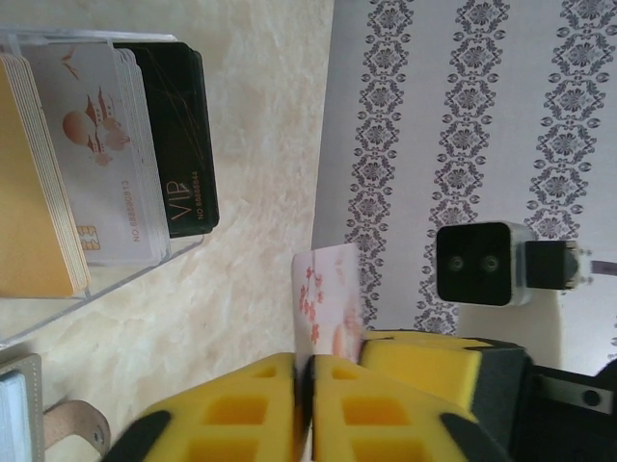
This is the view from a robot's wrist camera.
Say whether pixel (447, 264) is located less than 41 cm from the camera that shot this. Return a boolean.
True
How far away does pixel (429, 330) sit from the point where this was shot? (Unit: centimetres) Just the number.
61.3
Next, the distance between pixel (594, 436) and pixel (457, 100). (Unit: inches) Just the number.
20.7
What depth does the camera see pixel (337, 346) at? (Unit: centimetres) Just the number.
11.3
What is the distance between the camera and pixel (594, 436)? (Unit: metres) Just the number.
0.139
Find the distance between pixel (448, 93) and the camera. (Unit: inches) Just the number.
22.5
